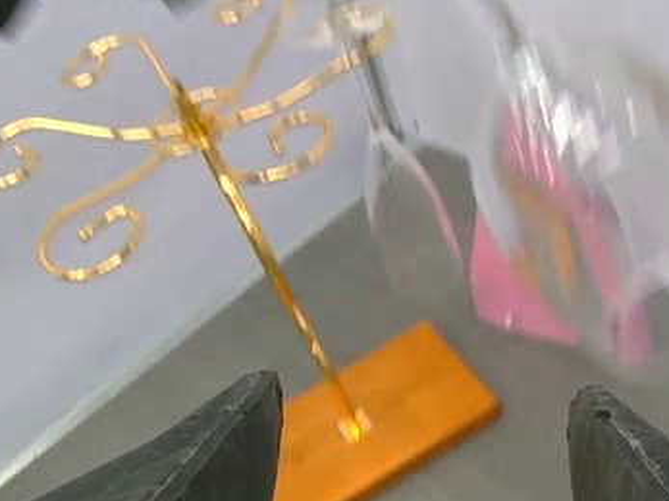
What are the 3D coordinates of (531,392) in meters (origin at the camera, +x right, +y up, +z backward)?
(0.164, -0.118, -0.675)

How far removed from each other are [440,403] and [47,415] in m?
0.442

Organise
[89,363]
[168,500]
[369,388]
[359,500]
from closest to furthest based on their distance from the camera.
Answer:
[168,500] < [359,500] < [369,388] < [89,363]

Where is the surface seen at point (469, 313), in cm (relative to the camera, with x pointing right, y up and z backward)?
(12.5, -5.8, -75.9)

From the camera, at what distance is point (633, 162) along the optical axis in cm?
21.4

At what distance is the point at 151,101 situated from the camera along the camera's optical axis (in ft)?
2.763

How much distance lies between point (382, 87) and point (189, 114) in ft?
1.725

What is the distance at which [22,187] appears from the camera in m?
0.793

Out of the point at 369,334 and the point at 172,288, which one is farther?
the point at 172,288

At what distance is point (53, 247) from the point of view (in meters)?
0.830

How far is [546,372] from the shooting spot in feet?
2.239

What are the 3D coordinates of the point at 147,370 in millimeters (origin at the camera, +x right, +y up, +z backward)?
(-181, -120, -840)

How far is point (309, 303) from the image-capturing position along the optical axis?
2.754 ft

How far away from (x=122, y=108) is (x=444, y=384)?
0.404m

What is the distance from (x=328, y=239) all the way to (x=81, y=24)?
1.023 feet

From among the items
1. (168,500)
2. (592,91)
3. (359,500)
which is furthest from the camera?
(359,500)

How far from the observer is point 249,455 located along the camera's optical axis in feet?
0.417

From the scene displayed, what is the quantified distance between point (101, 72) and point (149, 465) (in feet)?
2.438

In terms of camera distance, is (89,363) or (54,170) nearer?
(54,170)

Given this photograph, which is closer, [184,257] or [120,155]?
[120,155]

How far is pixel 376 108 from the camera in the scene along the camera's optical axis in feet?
3.340

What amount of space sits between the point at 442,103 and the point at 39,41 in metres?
0.406

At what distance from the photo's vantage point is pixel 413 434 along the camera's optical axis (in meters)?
0.656
